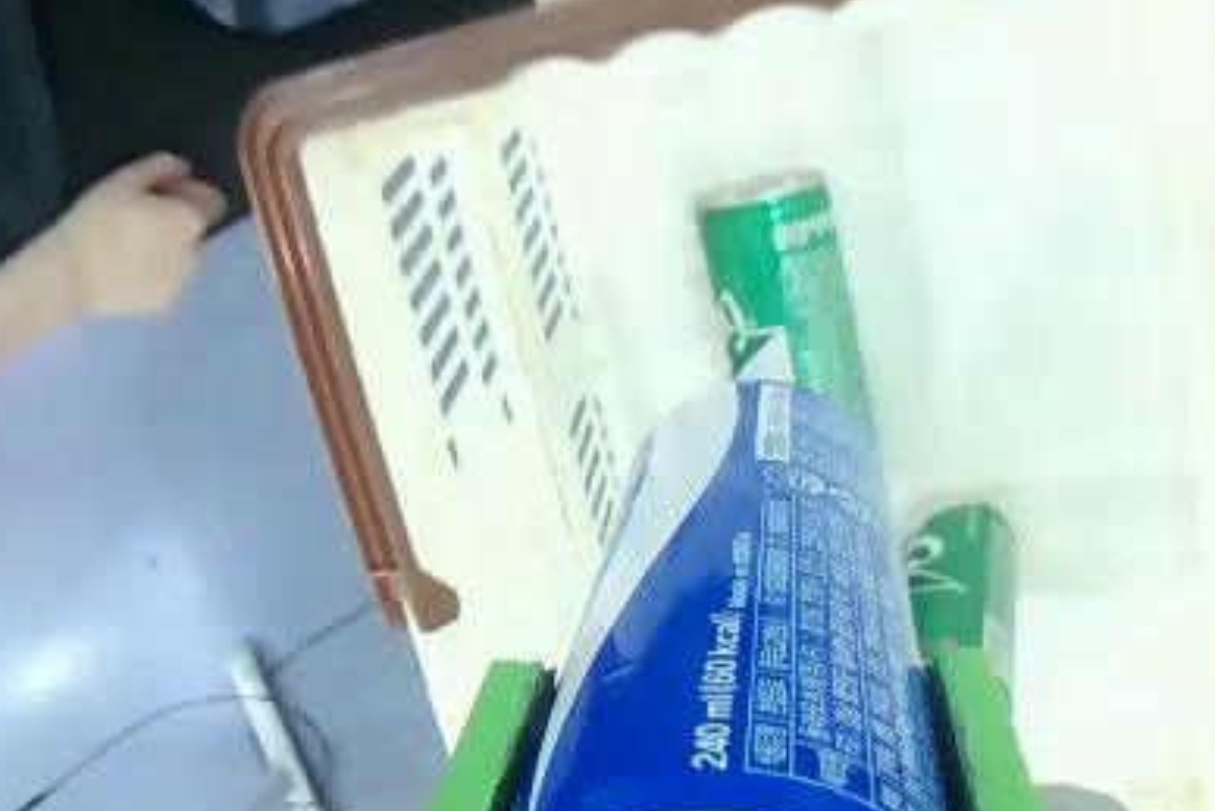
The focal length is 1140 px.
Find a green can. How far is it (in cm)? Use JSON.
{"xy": [771, 227], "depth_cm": 39.7}
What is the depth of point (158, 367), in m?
1.634
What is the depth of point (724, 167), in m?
0.444
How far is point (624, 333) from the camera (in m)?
0.475
